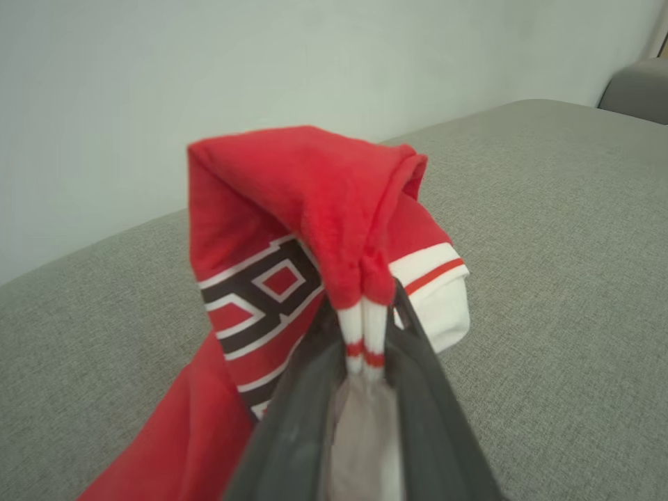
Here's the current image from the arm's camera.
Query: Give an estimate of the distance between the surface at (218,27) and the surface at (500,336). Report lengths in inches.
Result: 14.0
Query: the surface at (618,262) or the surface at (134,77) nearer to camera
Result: surface at (618,262)
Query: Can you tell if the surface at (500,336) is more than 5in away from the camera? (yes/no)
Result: Yes.
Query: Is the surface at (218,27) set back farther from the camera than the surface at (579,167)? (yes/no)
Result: No.
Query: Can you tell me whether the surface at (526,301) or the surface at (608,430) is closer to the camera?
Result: surface at (608,430)
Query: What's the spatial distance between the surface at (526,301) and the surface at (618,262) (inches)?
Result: 4.3
